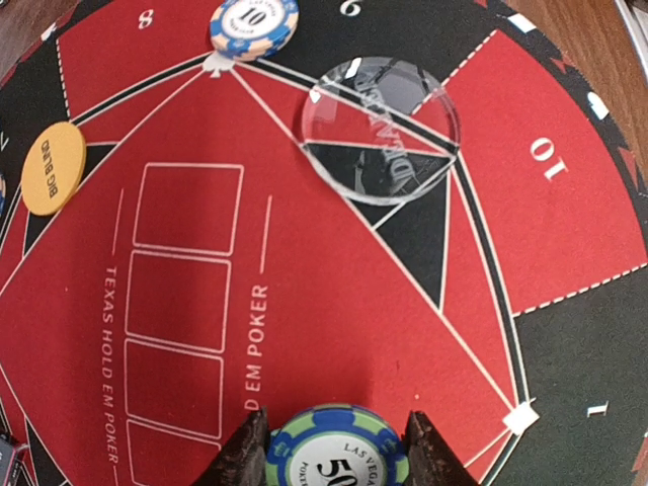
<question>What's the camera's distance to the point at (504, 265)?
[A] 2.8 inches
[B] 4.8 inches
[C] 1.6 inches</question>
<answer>B</answer>
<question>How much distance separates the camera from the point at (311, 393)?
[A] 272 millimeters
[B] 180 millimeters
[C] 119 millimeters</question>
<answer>C</answer>
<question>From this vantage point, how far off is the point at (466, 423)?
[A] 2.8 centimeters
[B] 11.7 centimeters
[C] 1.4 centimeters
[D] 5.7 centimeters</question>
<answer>B</answer>
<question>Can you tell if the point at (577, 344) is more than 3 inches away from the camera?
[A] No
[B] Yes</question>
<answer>B</answer>
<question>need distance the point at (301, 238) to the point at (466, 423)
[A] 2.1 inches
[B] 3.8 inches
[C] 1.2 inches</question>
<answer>B</answer>
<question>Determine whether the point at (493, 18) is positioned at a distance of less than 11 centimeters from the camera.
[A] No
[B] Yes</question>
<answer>A</answer>
